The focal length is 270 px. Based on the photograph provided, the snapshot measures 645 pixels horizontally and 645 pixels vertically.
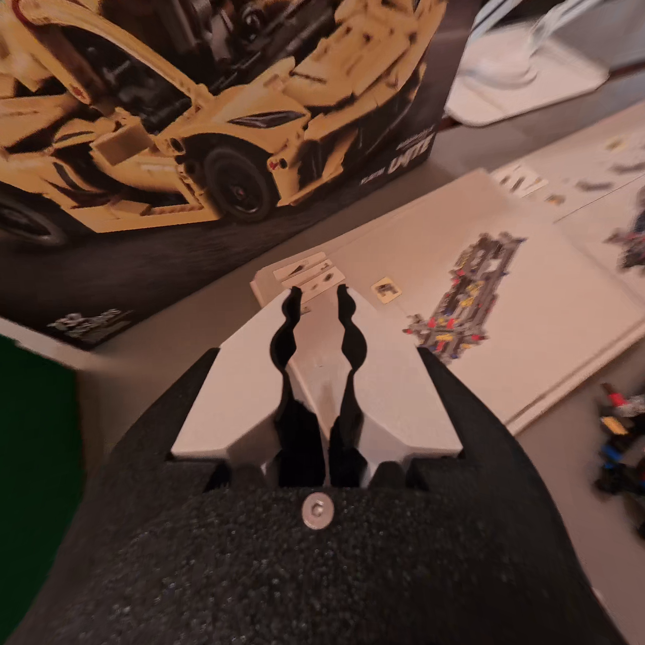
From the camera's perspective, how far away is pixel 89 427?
0.199m

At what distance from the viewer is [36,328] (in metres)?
0.178

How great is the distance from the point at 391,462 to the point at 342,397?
147mm

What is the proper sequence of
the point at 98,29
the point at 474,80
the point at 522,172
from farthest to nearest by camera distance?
the point at 474,80, the point at 522,172, the point at 98,29

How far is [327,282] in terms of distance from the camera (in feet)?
0.804

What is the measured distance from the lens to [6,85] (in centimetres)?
10.1

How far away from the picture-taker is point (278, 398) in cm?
7.6

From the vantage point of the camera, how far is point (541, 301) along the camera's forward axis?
220 millimetres

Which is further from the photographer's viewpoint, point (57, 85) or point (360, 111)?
point (360, 111)

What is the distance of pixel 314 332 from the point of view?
227mm

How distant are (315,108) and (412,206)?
0.438 feet

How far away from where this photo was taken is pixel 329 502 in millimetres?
52

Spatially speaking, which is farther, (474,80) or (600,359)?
(474,80)

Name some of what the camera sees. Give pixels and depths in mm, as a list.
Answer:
- chassis (621, 443): 184 mm
- lego box (174, 139): 146 mm
- instruction booklet (506, 314): 222 mm

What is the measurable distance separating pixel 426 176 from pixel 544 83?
24.1 cm

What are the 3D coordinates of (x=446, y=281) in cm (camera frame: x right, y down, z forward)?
(11.0, -3.6, 23.9)

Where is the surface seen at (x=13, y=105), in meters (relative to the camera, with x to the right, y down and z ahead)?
(-0.121, -0.085, 0.106)

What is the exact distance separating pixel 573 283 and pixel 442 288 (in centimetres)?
10.2
